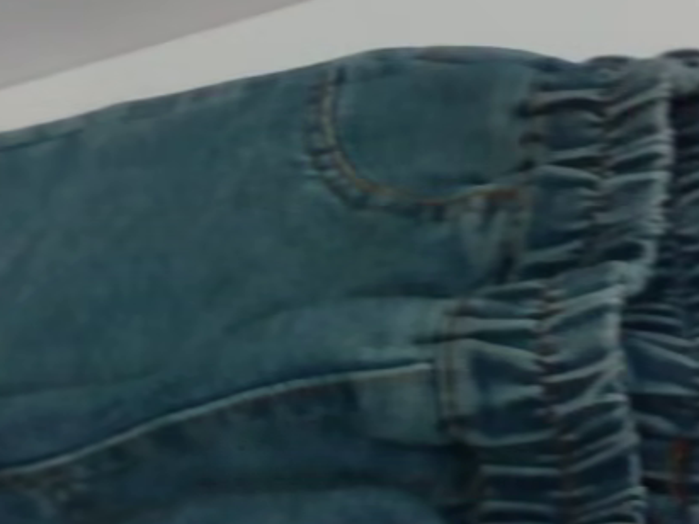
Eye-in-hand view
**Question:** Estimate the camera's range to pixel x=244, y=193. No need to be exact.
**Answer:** 352 millimetres

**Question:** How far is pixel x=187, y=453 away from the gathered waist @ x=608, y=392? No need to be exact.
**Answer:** 114 millimetres

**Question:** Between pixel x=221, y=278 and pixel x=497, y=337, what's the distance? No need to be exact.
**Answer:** 114 millimetres

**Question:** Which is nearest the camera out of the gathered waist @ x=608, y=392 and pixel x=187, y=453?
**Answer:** the gathered waist @ x=608, y=392

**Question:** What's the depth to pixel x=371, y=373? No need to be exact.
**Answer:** 260 millimetres

